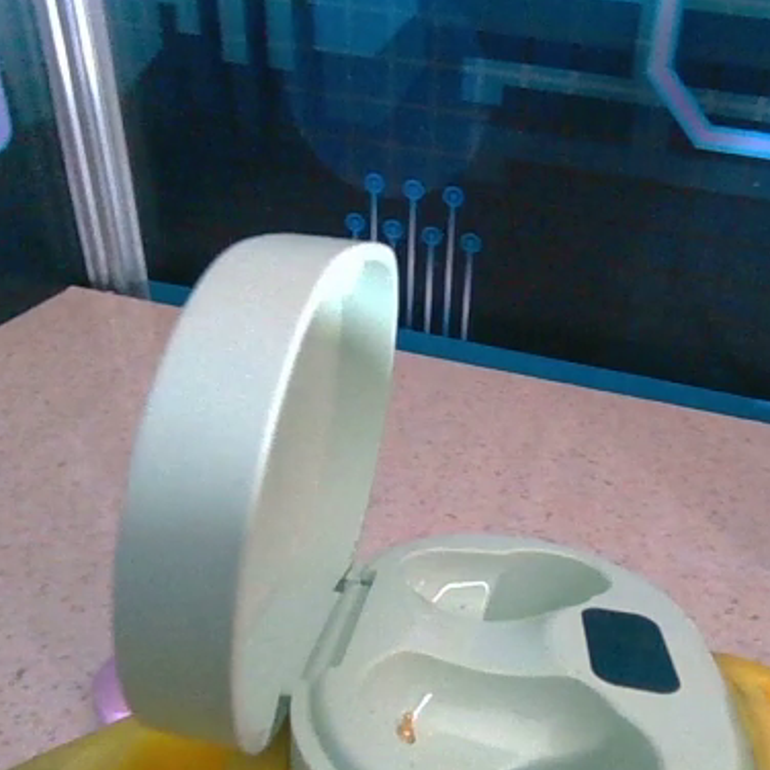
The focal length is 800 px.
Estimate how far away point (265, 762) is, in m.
0.063
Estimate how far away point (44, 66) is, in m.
0.678
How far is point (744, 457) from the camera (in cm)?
61.1
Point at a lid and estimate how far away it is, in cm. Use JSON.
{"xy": [265, 414], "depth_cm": 5.1}
